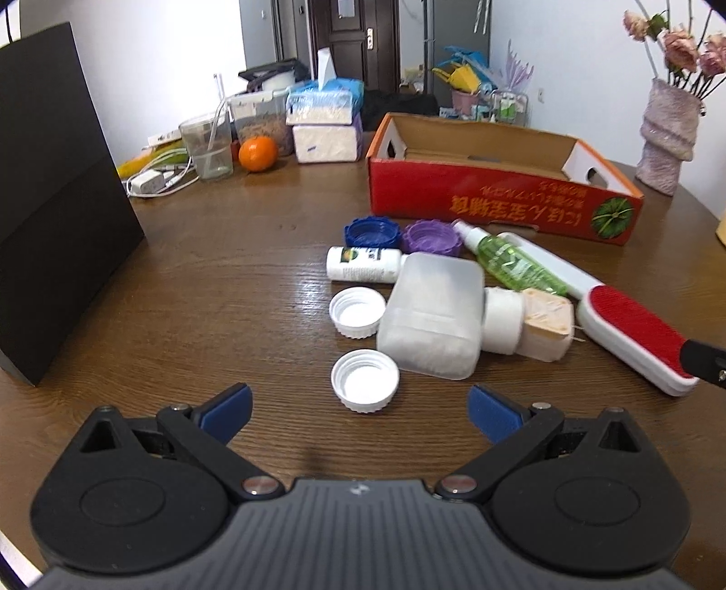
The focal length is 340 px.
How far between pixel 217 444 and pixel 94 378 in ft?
0.83

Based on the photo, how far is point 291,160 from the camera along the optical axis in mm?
528

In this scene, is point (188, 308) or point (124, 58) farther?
point (124, 58)

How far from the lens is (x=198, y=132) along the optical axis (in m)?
0.43

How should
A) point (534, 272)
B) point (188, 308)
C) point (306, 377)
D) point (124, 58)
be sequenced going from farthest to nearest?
1. point (124, 58)
2. point (188, 308)
3. point (534, 272)
4. point (306, 377)

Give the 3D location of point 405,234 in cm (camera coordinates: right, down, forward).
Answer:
(4.1, -6.3, 30.8)

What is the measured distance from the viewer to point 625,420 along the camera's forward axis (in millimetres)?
73

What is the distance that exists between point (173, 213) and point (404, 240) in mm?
340

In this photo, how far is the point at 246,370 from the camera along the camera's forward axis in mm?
232

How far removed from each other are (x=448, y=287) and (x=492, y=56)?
118.64 inches

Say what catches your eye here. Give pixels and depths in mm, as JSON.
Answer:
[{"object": "white cap", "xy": [365, 381], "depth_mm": 207}, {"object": "table", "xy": [227, 280], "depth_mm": 307}]

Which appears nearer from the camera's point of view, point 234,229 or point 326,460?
point 326,460

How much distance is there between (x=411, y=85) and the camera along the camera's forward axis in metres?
3.62

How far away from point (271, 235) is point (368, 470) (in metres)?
0.27

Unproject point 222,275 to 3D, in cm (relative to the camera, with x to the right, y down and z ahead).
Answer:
(-13.6, -2.7, 31.3)

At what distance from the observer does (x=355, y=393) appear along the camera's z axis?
0.664ft

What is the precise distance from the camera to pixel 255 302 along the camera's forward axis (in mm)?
283

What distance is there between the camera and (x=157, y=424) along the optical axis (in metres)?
0.08
